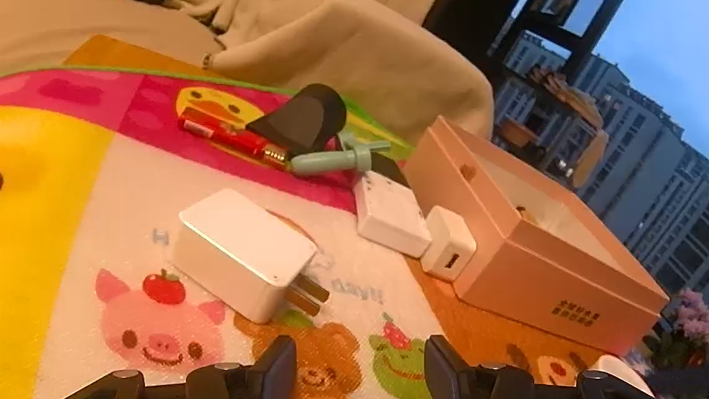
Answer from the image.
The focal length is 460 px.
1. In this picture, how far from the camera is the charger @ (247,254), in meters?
0.183 m
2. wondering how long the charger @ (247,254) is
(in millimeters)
70 mm
